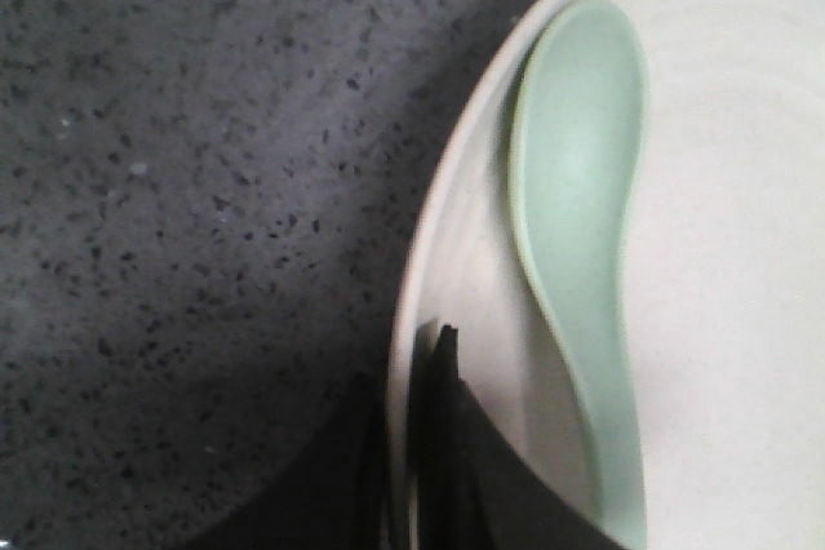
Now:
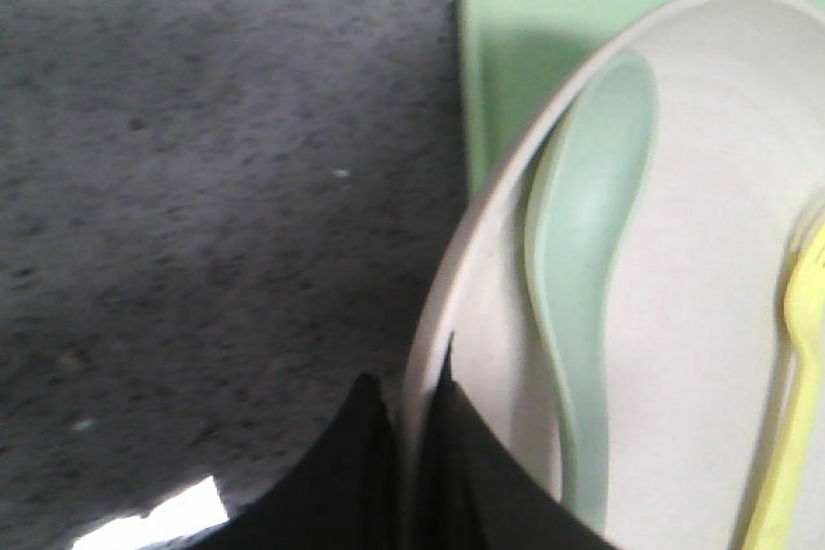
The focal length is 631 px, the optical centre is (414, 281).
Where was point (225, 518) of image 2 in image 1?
out of view
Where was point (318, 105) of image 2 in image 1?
out of view
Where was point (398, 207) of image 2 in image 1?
out of view
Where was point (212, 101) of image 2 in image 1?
out of view
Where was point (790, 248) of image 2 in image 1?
out of view
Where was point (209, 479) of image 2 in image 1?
out of view
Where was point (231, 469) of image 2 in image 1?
out of view
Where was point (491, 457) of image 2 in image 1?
on the gripper
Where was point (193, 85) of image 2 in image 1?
out of view
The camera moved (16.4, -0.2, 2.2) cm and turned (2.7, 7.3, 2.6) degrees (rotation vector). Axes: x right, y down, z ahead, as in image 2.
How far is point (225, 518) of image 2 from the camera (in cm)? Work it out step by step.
In image 1: out of view, so can't triangulate
Estimated depth ≈ 18.0 cm
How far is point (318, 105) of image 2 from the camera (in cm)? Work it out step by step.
In image 1: out of view, so can't triangulate
Estimated depth ≈ 20.1 cm
